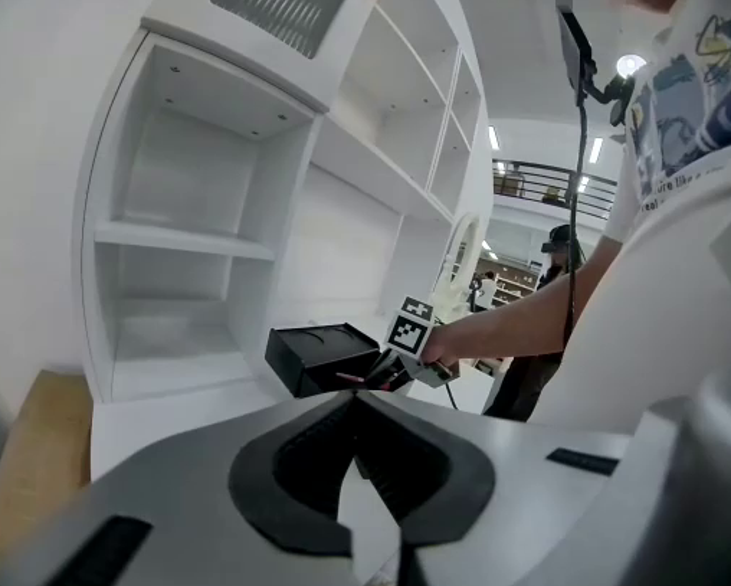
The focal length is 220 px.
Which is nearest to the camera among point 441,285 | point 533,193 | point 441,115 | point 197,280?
point 197,280

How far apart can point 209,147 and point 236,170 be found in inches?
3.14

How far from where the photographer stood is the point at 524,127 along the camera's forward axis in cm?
320.7

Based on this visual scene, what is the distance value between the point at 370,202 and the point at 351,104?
34.2cm

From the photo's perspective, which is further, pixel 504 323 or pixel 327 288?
pixel 327 288

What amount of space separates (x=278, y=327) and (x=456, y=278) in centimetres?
172.6

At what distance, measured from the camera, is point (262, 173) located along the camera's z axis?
386 millimetres

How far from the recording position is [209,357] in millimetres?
375

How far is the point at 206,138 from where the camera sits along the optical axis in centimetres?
33.0

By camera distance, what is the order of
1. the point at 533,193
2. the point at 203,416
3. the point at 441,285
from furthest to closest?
the point at 533,193 → the point at 441,285 → the point at 203,416

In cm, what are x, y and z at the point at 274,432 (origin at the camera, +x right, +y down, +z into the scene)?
(-3.1, 4.8, 6.4)

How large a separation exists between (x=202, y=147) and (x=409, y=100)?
2.030 ft

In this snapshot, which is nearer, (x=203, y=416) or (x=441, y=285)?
(x=203, y=416)

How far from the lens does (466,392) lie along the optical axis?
57.8 centimetres

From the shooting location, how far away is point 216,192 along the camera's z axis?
15.47 inches

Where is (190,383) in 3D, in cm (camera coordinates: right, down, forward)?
(-30.1, 16.1, 29.8)

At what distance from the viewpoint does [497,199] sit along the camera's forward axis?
3619mm

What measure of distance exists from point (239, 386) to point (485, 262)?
511.7 cm

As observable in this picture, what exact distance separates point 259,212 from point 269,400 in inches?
14.06

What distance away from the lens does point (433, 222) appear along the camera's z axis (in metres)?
0.88

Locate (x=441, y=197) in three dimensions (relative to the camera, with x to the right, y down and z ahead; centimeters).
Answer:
(31.6, -39.2, 83.3)

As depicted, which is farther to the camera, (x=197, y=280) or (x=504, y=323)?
(x=197, y=280)

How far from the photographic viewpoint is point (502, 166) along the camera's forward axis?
3.64 m
